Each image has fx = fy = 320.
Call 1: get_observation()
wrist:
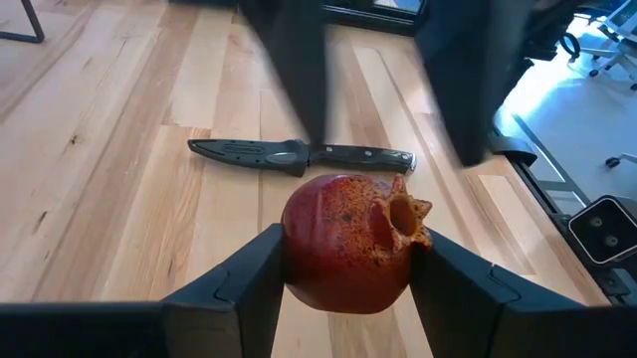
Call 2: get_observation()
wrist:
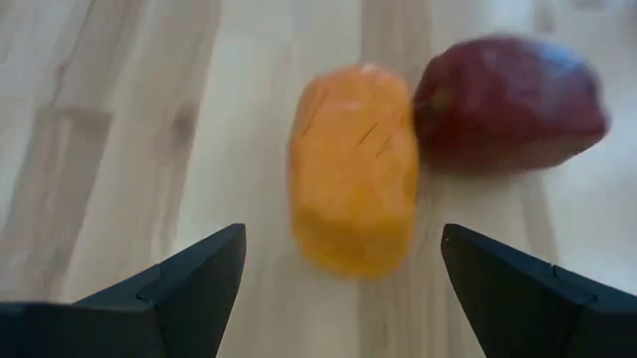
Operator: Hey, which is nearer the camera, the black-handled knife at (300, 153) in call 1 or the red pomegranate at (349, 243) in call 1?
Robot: the red pomegranate
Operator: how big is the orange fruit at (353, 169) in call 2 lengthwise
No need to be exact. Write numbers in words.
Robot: three inches
